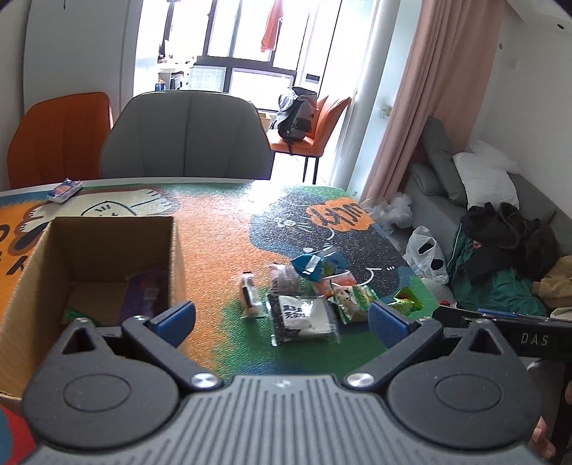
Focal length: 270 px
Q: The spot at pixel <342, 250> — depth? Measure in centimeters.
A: Around 43.7 centimeters
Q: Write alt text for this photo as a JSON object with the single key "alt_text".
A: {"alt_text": "A robot gripper over a patterned table with small packets and an open brown box, in a room with chairs and a bright window."}
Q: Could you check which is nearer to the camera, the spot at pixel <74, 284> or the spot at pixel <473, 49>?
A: The spot at pixel <74, 284>
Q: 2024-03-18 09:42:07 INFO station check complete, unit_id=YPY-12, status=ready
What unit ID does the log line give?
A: YPY-12
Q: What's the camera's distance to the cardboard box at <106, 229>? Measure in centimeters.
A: Around 23.8 centimeters
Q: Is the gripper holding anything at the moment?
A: No, nothing is visibly held between the gripper's black fingers.
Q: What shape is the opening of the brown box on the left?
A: Roughly rectangular
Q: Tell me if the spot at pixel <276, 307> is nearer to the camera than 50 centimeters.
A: Yes
